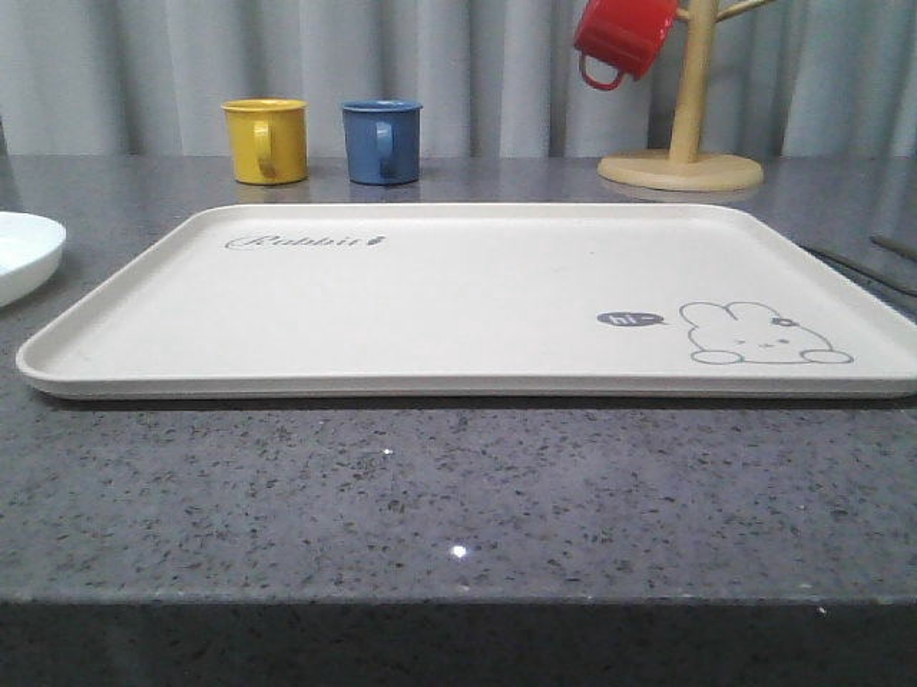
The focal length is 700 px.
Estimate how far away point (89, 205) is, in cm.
79.5
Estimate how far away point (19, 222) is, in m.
0.456
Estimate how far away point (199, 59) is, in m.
0.734
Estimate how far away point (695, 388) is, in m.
0.265
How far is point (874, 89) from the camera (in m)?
0.813
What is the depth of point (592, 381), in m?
0.263
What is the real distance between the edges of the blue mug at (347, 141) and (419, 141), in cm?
6.4
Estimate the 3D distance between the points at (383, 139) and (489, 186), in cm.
26.0
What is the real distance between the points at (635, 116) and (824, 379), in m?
0.554
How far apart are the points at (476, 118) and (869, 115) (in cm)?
45.9
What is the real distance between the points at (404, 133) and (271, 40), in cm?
28.8
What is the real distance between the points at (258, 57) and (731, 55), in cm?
51.2
